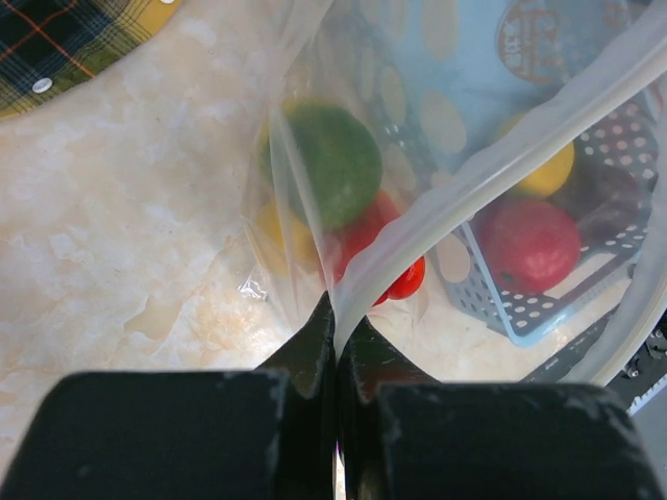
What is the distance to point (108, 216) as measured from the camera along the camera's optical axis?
0.284m

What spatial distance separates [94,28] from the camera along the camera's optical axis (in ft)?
0.880

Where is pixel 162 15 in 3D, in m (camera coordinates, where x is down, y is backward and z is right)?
(-0.161, -0.275, -0.121)

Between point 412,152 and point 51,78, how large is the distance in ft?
0.889

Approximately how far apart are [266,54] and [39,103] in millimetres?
156

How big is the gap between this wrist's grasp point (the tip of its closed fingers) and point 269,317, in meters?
0.191

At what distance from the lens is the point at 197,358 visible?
0.312 m

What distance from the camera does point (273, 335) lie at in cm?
33.0

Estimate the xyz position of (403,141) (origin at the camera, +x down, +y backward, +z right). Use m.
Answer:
(-0.096, -0.356, 0.057)

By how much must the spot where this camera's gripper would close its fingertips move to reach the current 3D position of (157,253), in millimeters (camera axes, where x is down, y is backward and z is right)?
(-17, -147, -133)

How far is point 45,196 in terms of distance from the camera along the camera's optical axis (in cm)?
27.0

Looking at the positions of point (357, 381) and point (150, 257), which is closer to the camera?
point (357, 381)

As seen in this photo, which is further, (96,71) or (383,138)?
(383,138)

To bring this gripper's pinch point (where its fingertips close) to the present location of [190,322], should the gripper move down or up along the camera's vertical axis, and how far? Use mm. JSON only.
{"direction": "down", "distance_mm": 35}

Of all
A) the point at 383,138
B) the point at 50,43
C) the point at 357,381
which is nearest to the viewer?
the point at 357,381

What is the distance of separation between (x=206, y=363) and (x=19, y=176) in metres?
0.180

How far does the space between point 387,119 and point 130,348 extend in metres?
0.274

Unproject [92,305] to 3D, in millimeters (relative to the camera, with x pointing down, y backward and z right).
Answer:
(39, -285, -174)

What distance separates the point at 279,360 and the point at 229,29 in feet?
0.956

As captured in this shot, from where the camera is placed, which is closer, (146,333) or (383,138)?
(146,333)

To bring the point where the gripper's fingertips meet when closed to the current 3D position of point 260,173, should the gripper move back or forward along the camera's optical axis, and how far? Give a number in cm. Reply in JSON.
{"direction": "forward", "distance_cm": 16.7}

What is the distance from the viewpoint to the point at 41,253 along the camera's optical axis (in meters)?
0.272

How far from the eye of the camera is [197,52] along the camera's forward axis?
0.964 ft

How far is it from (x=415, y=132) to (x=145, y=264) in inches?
9.68

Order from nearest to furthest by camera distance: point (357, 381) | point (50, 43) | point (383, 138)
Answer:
point (357, 381)
point (50, 43)
point (383, 138)

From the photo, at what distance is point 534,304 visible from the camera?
0.331 m

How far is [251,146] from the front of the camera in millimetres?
312
